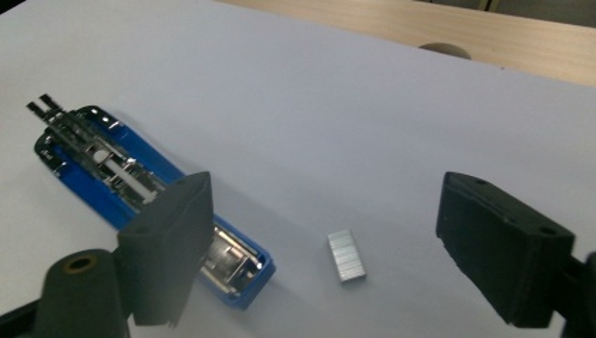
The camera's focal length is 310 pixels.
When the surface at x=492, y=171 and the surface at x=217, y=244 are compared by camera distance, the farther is the surface at x=492, y=171.
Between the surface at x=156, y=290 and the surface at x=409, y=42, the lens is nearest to the surface at x=156, y=290.
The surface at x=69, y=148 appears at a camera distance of 7.7 inches.
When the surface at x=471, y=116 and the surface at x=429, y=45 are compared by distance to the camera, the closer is the surface at x=471, y=116.
